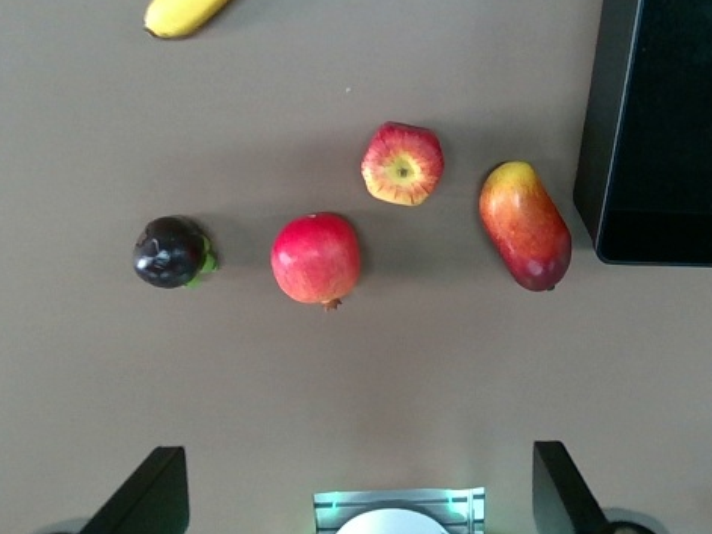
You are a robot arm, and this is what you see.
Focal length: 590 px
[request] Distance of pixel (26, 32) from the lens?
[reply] 48.7 cm
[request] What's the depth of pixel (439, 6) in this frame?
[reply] 45.6 cm
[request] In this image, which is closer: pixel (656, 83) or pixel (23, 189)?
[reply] pixel (656, 83)
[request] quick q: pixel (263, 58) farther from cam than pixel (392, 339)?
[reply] no
